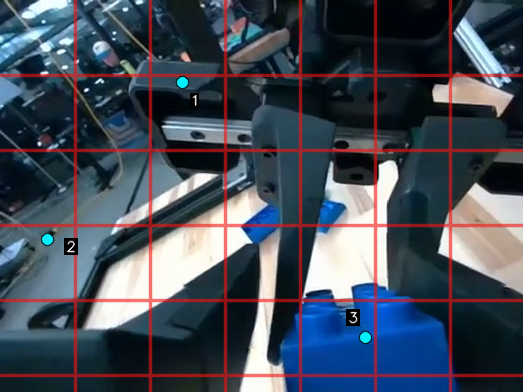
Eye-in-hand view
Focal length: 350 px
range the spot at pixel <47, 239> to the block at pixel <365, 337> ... 4559 mm
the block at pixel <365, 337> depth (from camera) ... 65 mm
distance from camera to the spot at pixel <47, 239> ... 3984 mm
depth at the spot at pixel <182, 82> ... 131 mm
